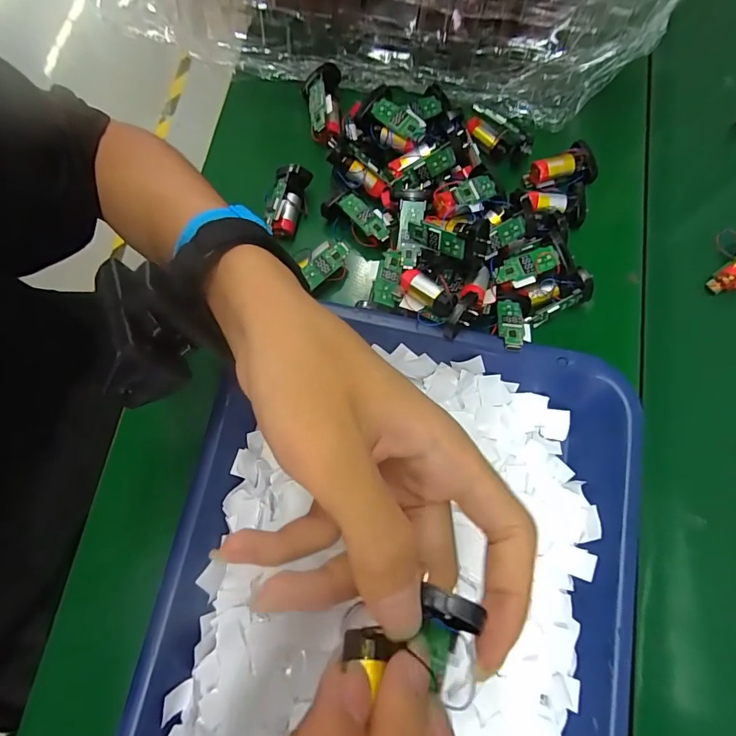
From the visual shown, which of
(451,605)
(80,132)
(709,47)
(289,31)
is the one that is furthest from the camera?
(709,47)

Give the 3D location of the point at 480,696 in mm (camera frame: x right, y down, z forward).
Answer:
(62, 181, 235)

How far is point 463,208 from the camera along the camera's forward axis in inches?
10.80

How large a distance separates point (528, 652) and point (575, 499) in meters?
0.091

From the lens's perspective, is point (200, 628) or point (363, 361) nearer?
point (363, 361)

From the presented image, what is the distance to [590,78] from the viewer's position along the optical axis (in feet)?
1.006

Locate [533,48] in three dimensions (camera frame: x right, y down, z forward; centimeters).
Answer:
(11.4, -21.9, 29.6)

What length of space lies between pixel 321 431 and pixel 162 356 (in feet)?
0.309

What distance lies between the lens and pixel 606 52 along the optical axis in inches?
11.34

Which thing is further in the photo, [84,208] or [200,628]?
[84,208]

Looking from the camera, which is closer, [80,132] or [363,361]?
[363,361]

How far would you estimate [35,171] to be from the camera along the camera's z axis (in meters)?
0.231

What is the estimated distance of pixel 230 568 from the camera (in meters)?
0.249

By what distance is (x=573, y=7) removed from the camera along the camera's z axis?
0.868ft

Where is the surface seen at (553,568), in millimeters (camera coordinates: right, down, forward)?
(110, 119, 253)

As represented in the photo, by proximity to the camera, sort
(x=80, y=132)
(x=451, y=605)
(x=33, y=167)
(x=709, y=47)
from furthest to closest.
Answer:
(x=709, y=47)
(x=80, y=132)
(x=33, y=167)
(x=451, y=605)

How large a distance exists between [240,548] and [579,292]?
0.847ft

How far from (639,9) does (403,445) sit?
1.042ft

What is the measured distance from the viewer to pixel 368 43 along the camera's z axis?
0.324 m

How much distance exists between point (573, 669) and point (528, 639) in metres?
0.026

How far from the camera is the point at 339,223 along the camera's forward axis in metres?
0.311

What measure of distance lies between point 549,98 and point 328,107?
0.167 meters

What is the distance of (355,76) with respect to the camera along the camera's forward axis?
0.350 metres
